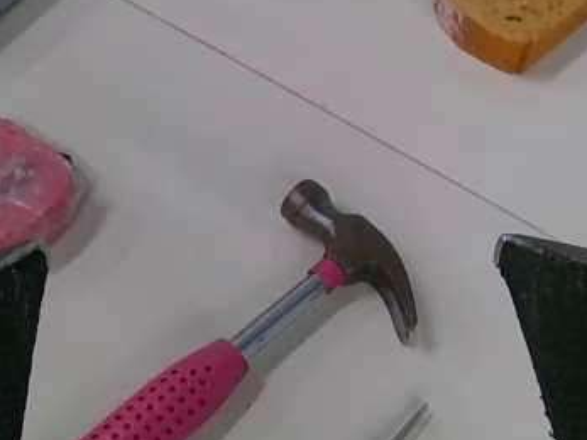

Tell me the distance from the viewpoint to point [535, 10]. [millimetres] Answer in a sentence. Point [535, 10] has a depth from the camera of 368 mm.
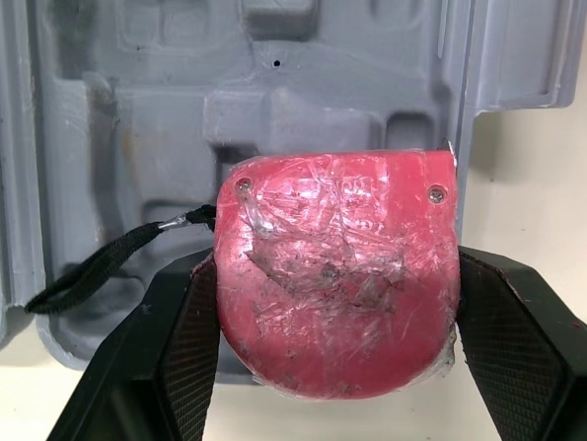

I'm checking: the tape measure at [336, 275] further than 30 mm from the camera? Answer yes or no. yes
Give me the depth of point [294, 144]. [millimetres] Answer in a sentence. The depth of point [294, 144] is 107 mm.
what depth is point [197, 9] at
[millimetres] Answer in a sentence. The estimated depth of point [197, 9] from the camera is 112 mm.
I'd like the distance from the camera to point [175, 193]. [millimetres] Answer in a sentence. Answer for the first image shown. The depth of point [175, 193] is 283 mm.
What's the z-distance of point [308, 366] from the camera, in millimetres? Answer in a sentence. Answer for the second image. Point [308, 366] appears at a camera distance of 82 mm.
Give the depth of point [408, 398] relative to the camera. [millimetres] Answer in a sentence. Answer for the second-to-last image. The distance between the lens and point [408, 398] is 237 mm.
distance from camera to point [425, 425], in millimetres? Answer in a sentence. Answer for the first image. In camera coordinates, point [425, 425] has a depth of 232 mm.
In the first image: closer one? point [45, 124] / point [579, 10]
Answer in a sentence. When point [45, 124] and point [579, 10] are compared by distance to the camera, the closer is point [45, 124].
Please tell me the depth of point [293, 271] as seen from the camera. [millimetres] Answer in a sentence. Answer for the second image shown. From where the picture was taken, point [293, 271] is about 84 mm away.
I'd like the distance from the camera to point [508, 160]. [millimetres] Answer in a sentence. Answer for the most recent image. As far as I can tell, point [508, 160] is 119 mm from the camera.
